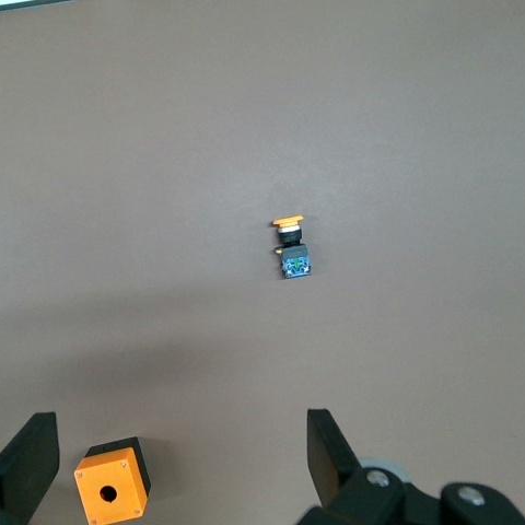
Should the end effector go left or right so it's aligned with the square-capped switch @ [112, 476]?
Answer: Confirmed: left.
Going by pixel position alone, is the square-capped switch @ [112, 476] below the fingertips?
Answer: Yes.
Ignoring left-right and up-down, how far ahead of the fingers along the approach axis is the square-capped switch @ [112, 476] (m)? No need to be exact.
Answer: The square-capped switch @ [112, 476] is 0.34 meters ahead.
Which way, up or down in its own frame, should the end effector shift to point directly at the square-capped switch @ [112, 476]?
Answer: It's down in the gripper's frame.
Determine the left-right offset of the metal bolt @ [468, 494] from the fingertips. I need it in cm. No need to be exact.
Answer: 7 centimeters right, roughly.
